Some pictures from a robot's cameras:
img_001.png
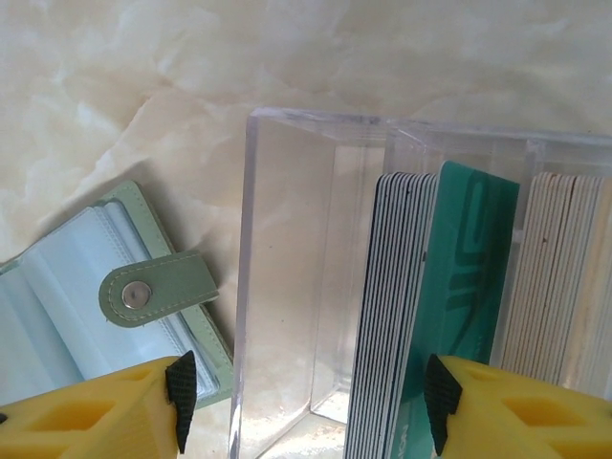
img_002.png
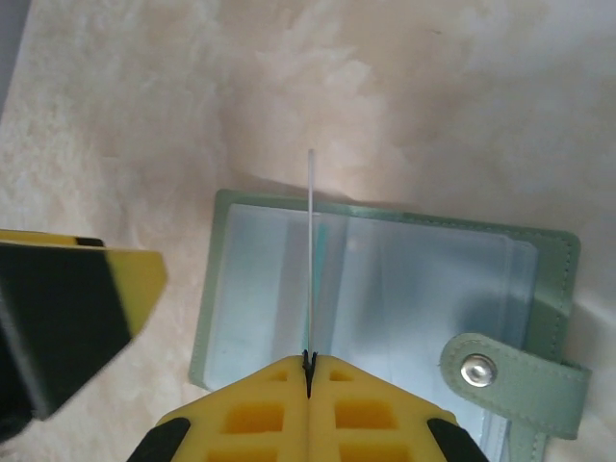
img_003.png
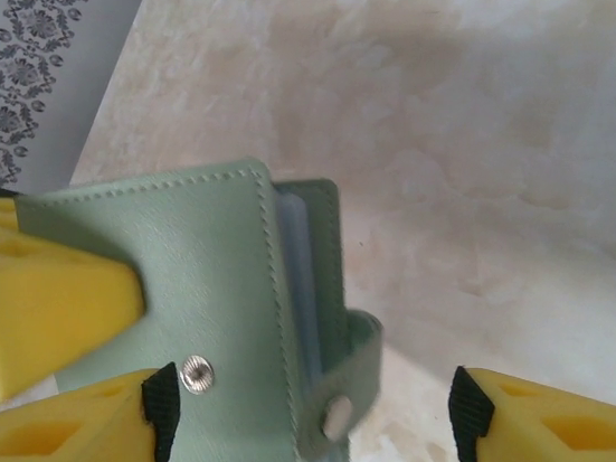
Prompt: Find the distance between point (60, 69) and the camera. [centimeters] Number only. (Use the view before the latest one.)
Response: 32.5

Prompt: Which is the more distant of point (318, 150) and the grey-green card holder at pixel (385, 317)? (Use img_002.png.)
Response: point (318, 150)

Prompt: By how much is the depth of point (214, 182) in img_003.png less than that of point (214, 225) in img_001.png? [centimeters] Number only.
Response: 5.9

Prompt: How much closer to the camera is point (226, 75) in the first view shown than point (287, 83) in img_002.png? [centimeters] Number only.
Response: 3.6

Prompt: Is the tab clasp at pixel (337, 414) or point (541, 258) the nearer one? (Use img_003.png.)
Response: tab clasp at pixel (337, 414)

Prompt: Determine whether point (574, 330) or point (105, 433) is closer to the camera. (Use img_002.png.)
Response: point (574, 330)

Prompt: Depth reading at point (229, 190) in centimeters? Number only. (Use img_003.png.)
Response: 10.5

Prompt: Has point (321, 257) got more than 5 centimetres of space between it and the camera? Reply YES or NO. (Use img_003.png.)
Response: YES

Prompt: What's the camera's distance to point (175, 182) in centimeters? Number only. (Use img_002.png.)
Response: 23.4

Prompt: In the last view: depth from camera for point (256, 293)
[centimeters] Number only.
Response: 10.7

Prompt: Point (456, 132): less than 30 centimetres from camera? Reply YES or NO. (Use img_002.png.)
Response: YES

